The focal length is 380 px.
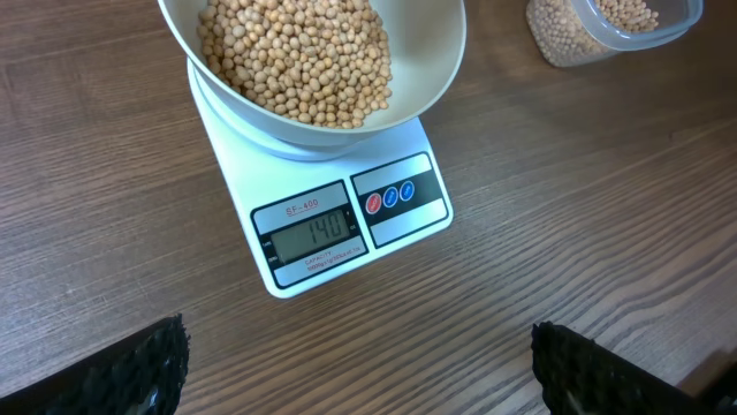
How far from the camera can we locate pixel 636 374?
69mm

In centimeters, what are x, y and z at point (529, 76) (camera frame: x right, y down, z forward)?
(16.0, -13.3, 37.4)

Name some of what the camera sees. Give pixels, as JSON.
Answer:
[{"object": "clear plastic tub", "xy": [662, 34]}]

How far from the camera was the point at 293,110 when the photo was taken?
0.228m

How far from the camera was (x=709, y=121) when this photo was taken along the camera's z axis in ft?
1.493

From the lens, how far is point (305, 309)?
26.1 cm

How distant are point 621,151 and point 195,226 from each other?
1.371ft

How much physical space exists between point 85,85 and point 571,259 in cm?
40.9

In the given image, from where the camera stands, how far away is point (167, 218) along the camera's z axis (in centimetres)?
24.5

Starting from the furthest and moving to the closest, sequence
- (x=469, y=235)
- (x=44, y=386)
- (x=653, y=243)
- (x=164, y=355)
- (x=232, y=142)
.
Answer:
(x=653, y=243) → (x=469, y=235) → (x=232, y=142) → (x=164, y=355) → (x=44, y=386)

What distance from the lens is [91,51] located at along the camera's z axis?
250mm

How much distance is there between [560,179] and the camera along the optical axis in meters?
0.359

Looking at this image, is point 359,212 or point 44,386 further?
point 359,212

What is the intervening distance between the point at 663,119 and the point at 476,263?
0.316m

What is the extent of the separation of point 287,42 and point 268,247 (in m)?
0.129

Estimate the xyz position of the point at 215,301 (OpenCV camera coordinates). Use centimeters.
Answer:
(-10.1, 6.1, 24.4)

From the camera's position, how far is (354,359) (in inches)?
10.43
